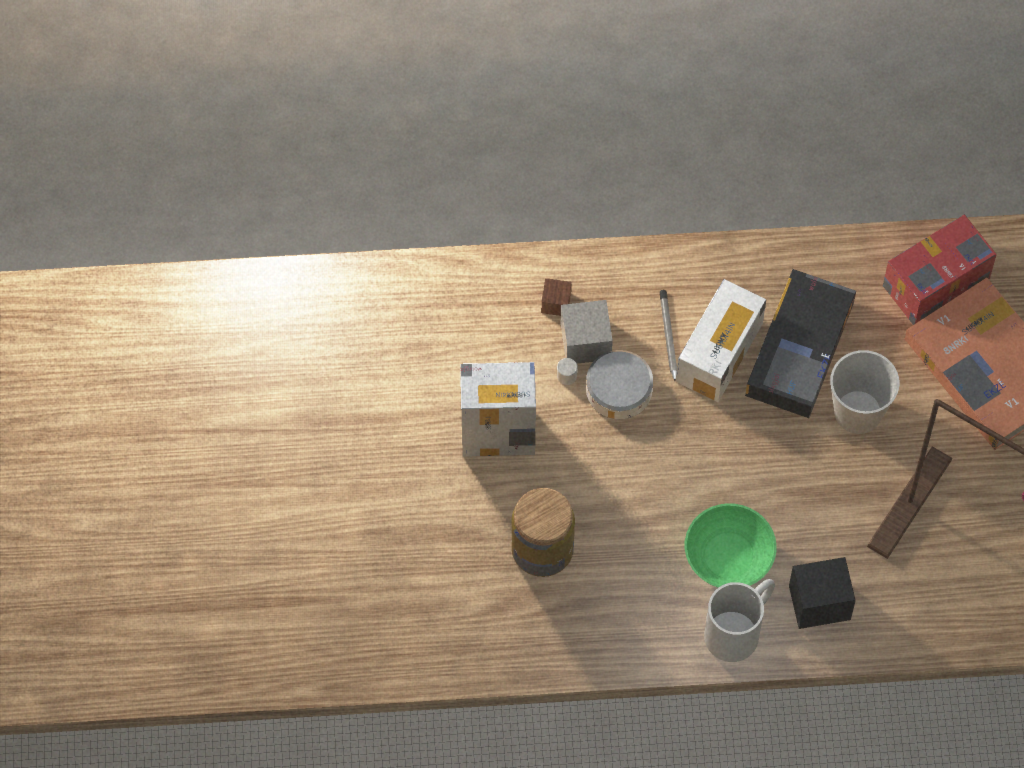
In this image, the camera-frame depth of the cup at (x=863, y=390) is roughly 4.6 metres.
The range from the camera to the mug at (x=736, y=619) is 4.5 metres.
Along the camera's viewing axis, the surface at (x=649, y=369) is 4.6 metres out.
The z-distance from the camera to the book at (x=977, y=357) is 4.6 metres.
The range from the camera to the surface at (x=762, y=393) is 4.6 metres.
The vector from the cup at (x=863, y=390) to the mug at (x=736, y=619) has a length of 0.4 metres.
